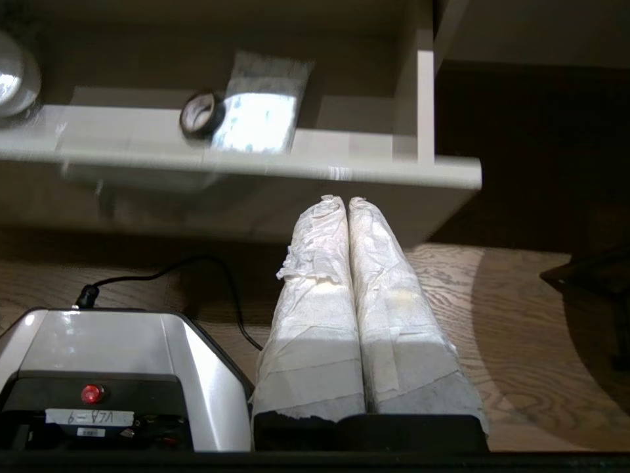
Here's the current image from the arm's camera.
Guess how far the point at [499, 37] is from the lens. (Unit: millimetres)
roughly 905 millimetres
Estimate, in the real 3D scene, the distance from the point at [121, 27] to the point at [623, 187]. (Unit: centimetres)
roughly 105.6 centimetres
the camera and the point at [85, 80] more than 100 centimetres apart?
no
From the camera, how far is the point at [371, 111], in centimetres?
roughly 57.9 centimetres
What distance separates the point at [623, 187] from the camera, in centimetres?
roughly 95.2 centimetres
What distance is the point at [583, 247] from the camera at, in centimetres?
roughly 91.5 centimetres
